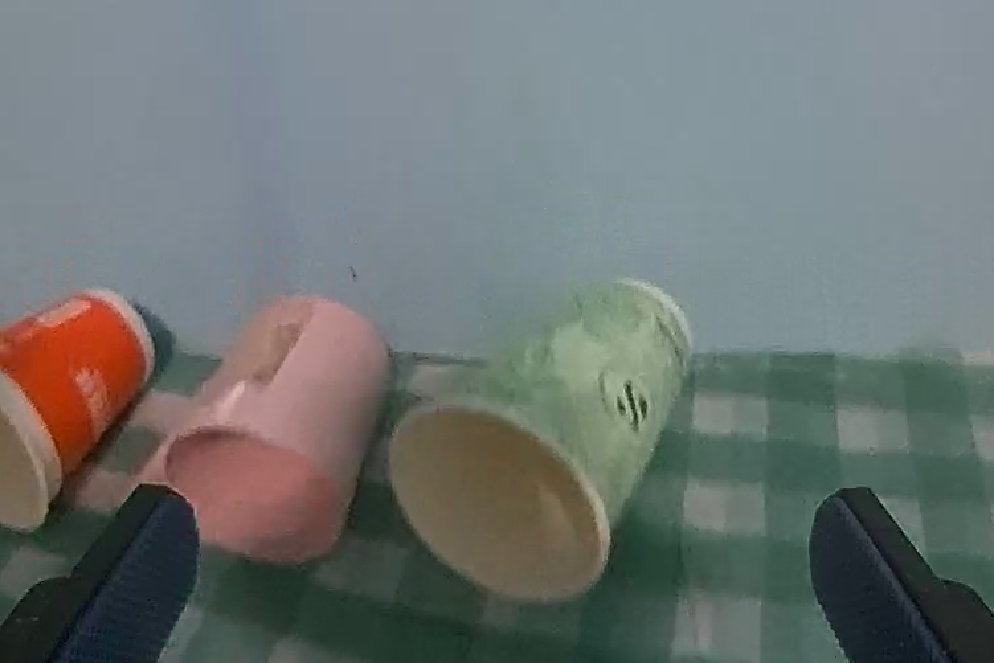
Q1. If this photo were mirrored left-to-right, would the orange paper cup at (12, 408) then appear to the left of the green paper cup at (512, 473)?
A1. no

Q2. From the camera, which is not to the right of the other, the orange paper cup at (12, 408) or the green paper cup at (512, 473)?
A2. the orange paper cup

